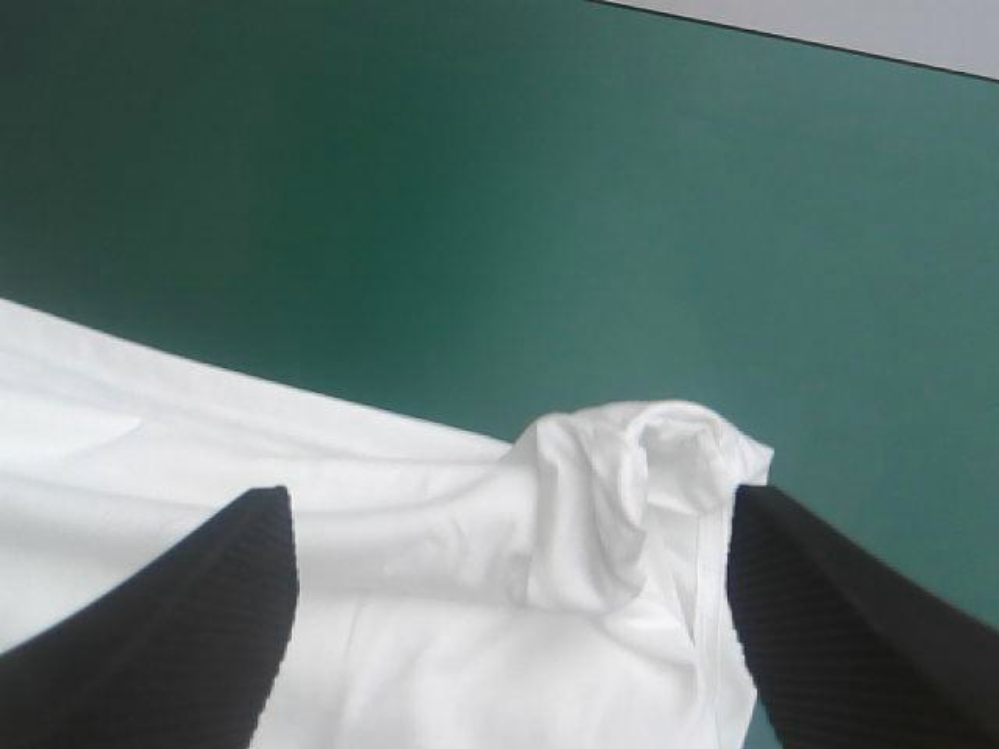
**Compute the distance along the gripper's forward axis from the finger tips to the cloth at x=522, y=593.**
5.4 inches

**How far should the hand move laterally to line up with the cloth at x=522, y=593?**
right by 0.3 inches

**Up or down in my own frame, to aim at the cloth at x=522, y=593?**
down

